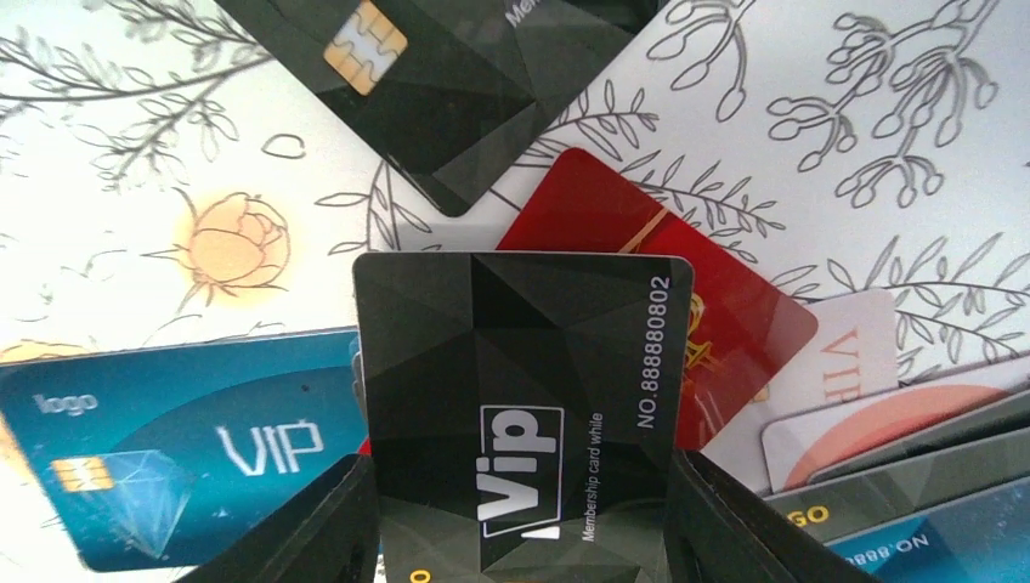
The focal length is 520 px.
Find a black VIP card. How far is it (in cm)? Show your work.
Location: (524, 345)
Edge pixels: (369, 417), (675, 417)
Apparent size = 675 - 369 = 306 px
Actual size ~ 5.3 cm
Distance from the camera = focal length * actual size / apparent size = 520 * 5.3 / 306 = 9.0 cm
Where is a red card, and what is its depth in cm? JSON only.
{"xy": [588, 213], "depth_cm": 8.5}
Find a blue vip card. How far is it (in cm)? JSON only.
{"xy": [176, 437], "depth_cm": 10.5}
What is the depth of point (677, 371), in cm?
8.5
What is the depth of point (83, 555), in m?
0.118
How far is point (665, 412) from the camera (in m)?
0.088
